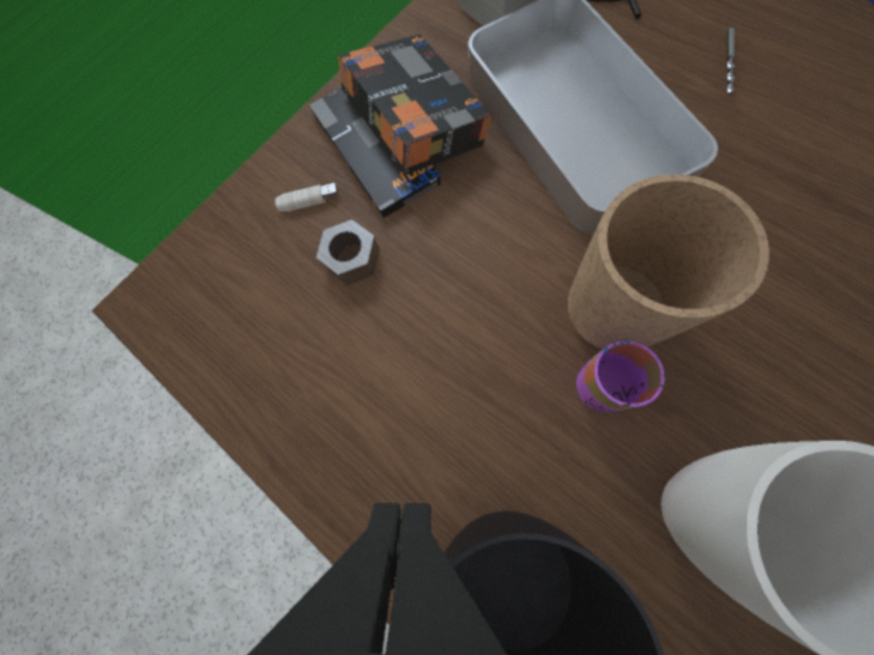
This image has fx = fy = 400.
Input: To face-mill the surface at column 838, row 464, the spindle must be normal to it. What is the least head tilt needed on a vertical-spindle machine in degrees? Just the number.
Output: 88
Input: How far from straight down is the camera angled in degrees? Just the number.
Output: 18
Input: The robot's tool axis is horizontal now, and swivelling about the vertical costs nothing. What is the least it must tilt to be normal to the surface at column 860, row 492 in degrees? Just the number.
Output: 3
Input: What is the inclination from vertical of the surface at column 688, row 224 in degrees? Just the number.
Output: 3
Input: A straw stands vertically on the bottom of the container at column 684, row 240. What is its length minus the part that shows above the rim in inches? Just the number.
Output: 3
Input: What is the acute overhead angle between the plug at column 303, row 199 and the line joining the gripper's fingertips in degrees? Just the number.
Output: 12
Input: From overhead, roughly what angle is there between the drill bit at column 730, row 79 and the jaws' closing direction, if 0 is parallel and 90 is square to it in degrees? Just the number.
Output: 79
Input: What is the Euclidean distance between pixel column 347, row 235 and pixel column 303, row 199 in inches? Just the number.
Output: 2
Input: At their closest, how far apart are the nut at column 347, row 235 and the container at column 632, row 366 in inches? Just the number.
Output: 6
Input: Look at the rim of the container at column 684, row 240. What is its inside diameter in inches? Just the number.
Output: 3
